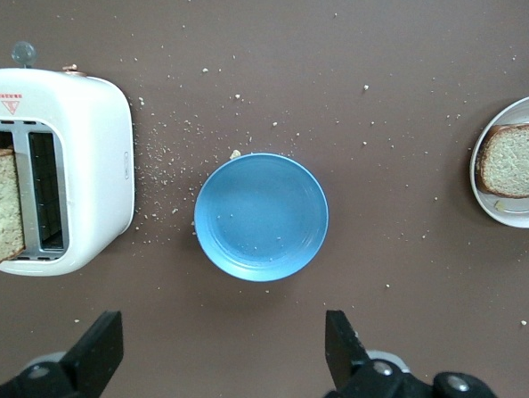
**Question:** After exchanging the two side halves of this picture, would the left half contain the toaster?
**Answer:** No

**Question:** Which gripper side, left or right, should face away from the toaster for a sideways push, as the camera sees it?
**Answer:** Right

